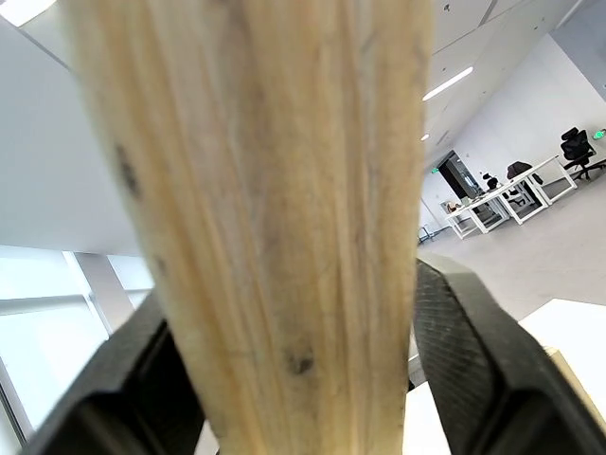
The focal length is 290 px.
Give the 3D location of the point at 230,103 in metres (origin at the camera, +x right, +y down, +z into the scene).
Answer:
(-0.011, -0.018, 0.037)

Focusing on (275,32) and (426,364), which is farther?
(426,364)

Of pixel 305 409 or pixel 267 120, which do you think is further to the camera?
pixel 305 409

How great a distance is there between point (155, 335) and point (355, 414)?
4.8 centimetres

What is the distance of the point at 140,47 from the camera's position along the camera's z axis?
34 mm

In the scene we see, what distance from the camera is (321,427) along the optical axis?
68 mm

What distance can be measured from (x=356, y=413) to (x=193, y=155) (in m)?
0.065

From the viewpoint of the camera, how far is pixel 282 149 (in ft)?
0.133

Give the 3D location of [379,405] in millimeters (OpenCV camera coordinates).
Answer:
(16, 40, 70)

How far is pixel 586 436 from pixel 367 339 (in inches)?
1.39

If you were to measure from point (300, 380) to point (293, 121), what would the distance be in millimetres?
50

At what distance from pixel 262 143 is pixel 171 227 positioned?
1.9cm

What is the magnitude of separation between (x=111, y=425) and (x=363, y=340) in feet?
0.156

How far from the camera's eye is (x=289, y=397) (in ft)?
0.204

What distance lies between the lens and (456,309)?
2.39 inches

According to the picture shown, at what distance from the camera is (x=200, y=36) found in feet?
0.111

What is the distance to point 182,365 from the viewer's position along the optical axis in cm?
6.0

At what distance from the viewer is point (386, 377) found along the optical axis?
0.066 meters

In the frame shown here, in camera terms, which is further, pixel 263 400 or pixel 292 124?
pixel 263 400

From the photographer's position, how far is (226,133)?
0.127 ft

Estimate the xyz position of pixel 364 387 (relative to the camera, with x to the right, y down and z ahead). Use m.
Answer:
(0.011, 0.033, 0.065)
